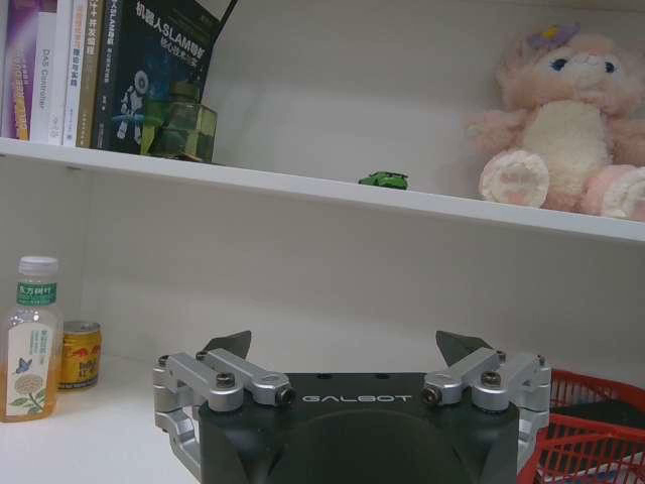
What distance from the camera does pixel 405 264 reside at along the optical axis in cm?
64.3

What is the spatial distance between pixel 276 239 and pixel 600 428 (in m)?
0.499

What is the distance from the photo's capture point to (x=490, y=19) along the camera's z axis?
1.966 feet

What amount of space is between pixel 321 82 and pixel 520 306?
0.479 meters

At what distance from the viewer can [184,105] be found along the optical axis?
54.0 centimetres

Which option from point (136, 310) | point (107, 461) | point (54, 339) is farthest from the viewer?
point (136, 310)

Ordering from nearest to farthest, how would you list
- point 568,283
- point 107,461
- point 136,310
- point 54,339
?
point 107,461 → point 54,339 → point 568,283 → point 136,310

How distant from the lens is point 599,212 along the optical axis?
16.65 inches

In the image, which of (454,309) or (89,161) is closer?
(89,161)

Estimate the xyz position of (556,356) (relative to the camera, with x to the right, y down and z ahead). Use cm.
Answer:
(37.2, 17.5, 62.5)

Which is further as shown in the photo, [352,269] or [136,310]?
[136,310]

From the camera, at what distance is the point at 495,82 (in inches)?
23.80

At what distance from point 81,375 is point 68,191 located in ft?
0.971

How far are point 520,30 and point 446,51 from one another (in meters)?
0.111

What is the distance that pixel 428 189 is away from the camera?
62.8 cm

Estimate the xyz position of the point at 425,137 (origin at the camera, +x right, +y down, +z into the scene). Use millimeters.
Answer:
(162, -172, 624)

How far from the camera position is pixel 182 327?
2.284ft

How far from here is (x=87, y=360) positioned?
0.573 meters

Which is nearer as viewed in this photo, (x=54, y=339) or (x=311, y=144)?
(x=54, y=339)

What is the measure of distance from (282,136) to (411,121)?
20.9 centimetres

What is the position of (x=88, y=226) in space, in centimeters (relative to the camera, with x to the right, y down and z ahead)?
(-41.9, -3.6, 70.4)

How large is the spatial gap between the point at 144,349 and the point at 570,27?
822 mm

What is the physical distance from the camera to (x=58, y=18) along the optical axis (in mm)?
492
